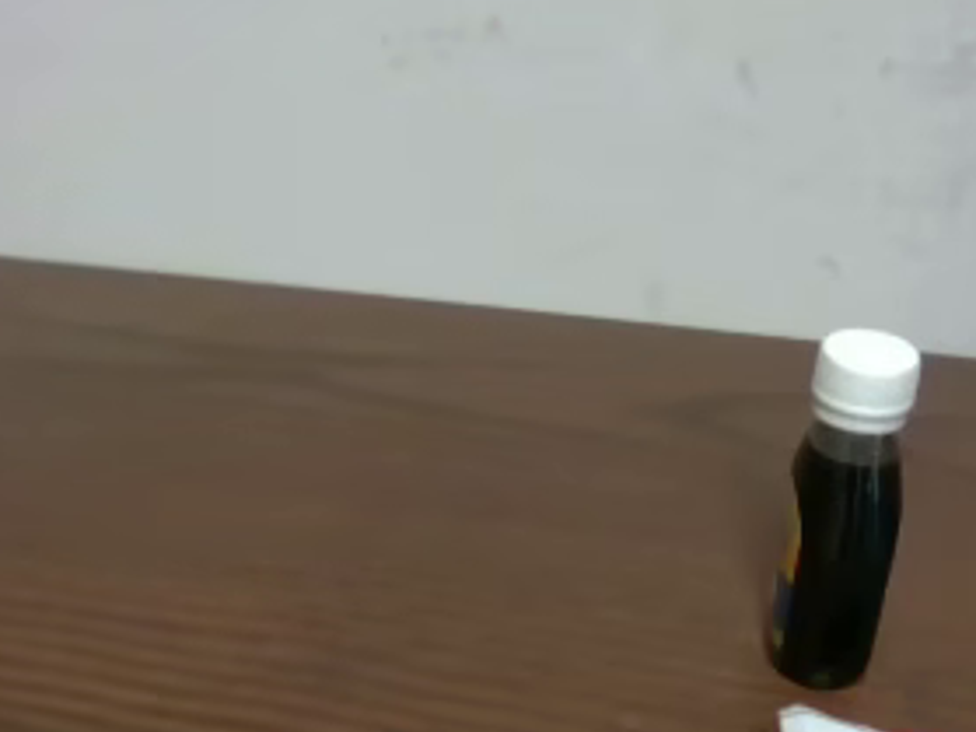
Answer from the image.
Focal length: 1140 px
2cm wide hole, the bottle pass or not no
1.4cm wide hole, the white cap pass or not no
